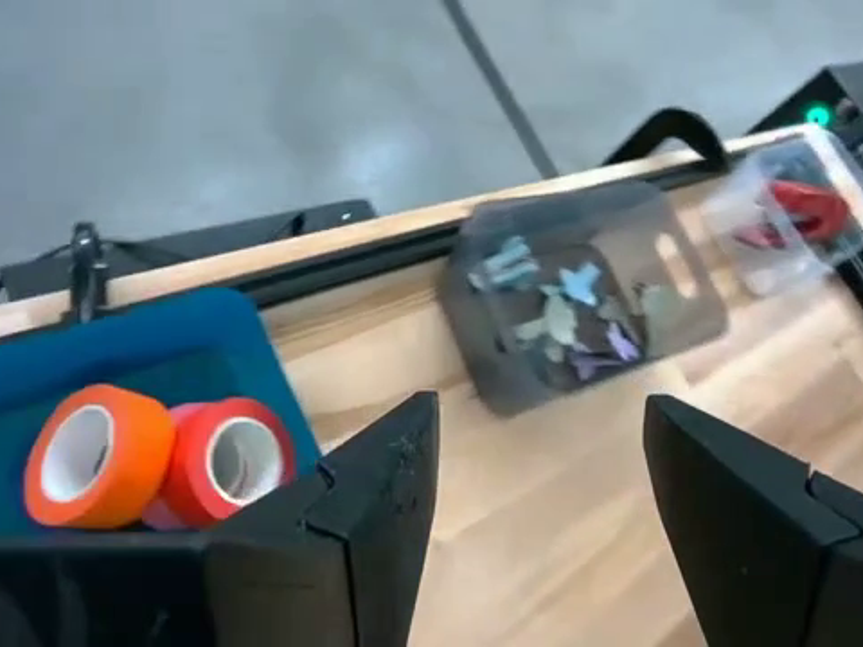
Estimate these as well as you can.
State the distance between the gripper fingertips and the blue bin near (20, 360). Use a full sentence.
The separation between the fingertips and the blue bin near (20, 360) measures 27.6 centimeters.
State whether the red tape near (234, 457) appears left or right of the gripper. Use a full sentence.
The red tape near (234, 457) is positioned to the gripper's left.
Approach-axis distance from fingertips to the red tape near (234, 457), please. Use a full sentence.
In the gripper's forward direction, the gap from the tips to the red tape near (234, 457) measures 15.2 centimeters.
In the wrist cam view, is the red tape near (234, 457) up or down from where the gripper points, and by how much? Use a full sentence.
Looking through the wrist camera, the vertical separation between the gripper's forward line and the red tape near (234, 457) is 10.3 centimeters down.
